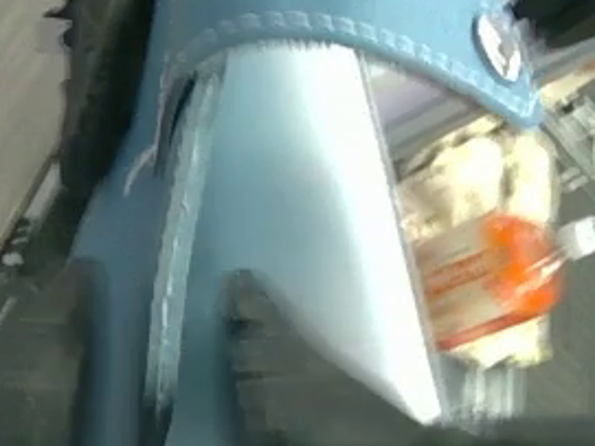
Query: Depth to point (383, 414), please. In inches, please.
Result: roughly 3.5 in
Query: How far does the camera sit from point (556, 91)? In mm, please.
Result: roughly 1510 mm
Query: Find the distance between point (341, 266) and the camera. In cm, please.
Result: roughly 13.2 cm
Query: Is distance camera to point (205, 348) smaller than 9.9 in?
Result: yep
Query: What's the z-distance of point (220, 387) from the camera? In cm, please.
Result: roughly 11.7 cm
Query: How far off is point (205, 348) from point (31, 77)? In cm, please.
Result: roughly 63.7 cm
